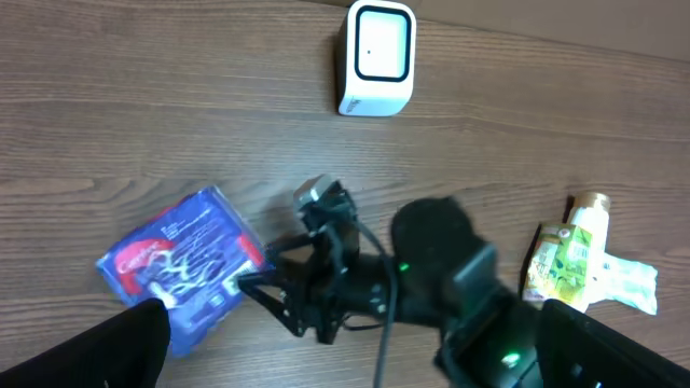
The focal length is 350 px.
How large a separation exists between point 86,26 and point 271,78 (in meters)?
0.214

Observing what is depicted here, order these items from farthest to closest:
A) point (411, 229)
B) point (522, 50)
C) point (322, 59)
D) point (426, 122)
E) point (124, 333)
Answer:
point (522, 50) > point (426, 122) > point (322, 59) > point (411, 229) > point (124, 333)

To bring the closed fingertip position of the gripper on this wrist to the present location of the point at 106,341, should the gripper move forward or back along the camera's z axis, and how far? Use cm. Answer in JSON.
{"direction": "back", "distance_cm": 2.9}

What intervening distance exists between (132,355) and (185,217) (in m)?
0.309

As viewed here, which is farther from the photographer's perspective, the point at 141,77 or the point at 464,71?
the point at 464,71

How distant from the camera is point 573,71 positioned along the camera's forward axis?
0.621m

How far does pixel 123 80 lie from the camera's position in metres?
0.404

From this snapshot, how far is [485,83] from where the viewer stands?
55.9 centimetres

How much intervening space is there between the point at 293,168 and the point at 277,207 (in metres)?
0.054

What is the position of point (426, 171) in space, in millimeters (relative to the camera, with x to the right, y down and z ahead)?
(114, -33, 505)

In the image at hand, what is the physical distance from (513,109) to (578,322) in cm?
56.9

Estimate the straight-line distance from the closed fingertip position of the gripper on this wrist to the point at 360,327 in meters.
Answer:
0.373

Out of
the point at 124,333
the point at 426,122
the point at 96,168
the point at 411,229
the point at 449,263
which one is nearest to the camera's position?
the point at 124,333

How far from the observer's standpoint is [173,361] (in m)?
0.083

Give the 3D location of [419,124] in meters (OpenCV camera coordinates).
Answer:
(0.106, -0.103, 0.512)

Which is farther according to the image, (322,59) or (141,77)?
(322,59)

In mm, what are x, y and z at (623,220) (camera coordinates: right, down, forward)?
(484, 44, 607)

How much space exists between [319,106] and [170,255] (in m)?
0.259

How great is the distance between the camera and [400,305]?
287 millimetres

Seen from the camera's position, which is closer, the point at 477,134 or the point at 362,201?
the point at 362,201

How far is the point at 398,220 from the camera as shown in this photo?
0.820 feet

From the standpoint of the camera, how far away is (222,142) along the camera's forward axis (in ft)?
1.401

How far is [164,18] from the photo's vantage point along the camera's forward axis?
1.403 feet

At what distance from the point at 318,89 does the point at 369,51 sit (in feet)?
0.296

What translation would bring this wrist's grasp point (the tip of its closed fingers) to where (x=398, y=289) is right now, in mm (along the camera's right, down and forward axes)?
(43, 44, 191)

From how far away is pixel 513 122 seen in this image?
56.5cm

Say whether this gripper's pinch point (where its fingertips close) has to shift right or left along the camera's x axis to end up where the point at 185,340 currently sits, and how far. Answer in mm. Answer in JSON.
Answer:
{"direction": "left", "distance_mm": 39}
